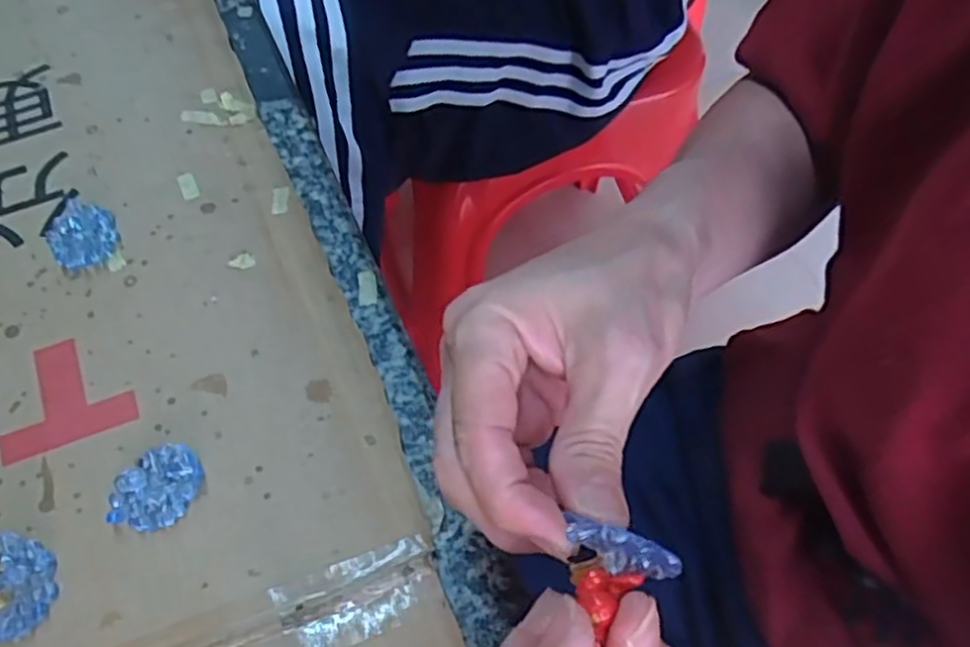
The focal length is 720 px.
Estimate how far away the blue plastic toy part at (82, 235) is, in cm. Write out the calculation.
Edges: (44, 235), (120, 235)
True size ≈ 3.5 cm
Size in the image = 120 − 44 = 76 px
Distance = focal length × true size ÷ size in the image = 720 × 3.5 ÷ 76 = 33.2 cm
